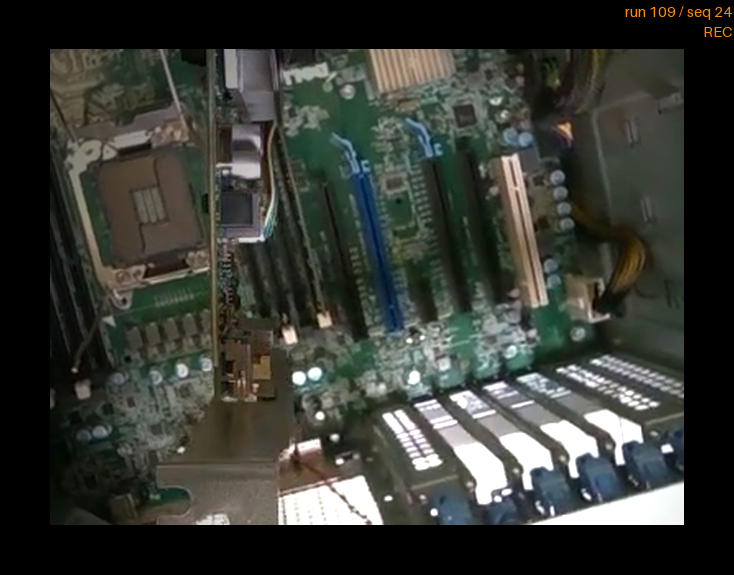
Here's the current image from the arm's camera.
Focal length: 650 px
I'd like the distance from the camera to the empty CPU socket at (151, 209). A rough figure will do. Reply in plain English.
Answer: Roughly 0.34 meters from the viewpoint.
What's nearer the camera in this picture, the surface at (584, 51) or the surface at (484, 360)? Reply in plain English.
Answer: Closer: the surface at (584, 51)
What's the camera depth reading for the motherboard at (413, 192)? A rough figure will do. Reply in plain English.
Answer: Close to 0.37 meters.
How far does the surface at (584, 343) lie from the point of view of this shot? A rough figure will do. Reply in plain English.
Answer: About 0.40 meters.
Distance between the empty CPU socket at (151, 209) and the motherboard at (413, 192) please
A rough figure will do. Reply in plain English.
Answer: It's about 0.15 meters.
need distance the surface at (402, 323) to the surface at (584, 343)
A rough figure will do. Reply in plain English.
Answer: My estimate is 0.11 meters.
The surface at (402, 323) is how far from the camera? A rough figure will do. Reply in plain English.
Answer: Around 0.37 meters.
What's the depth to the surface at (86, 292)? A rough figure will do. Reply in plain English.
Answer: Around 0.34 meters.
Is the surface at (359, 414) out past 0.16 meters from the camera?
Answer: Yep.
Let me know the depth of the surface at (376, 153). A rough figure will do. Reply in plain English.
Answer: Roughly 0.36 meters from the viewpoint.
